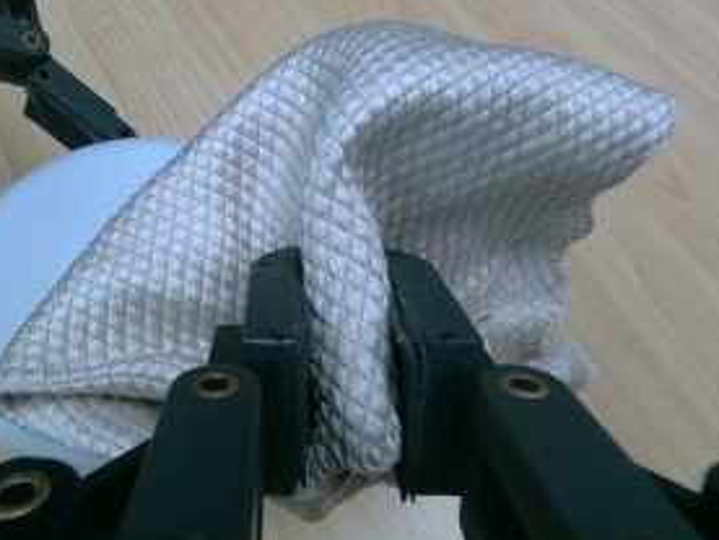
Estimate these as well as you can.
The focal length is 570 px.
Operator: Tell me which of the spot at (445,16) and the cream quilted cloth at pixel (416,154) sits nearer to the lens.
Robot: The cream quilted cloth at pixel (416,154)
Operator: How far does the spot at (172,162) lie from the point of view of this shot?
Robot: 10.5 cm
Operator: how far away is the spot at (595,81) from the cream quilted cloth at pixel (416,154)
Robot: 3.2 cm
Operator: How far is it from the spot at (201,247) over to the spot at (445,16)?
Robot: 30.1 cm
